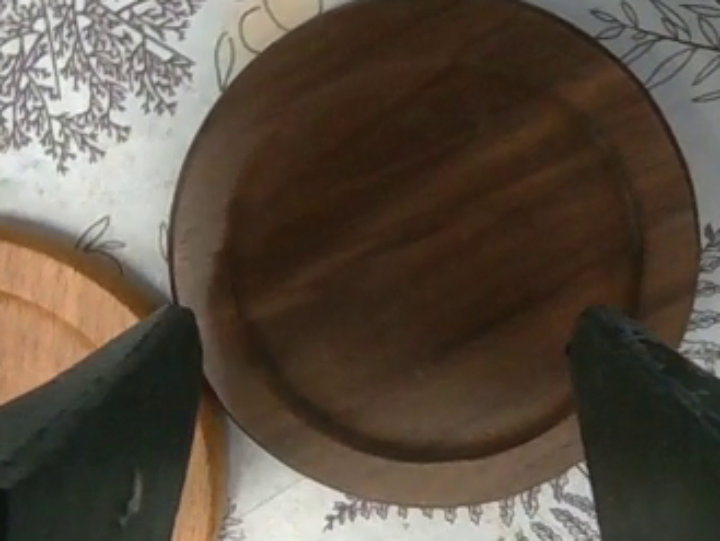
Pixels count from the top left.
Q: Out of the surface at <241, 533> and the surface at <508, 36>, which one is the farther away? Reply in plain English.
A: The surface at <241, 533> is more distant.
Q: please estimate depth for the surface at <25, 152>
Answer in millimetres. Reply in plain English.
A: Somewhere near 165 millimetres.
Q: Please report the distance between the lens and the surface at <497, 110>. Answer in millimetres. Reply in plain English.
A: Looks like 154 millimetres.
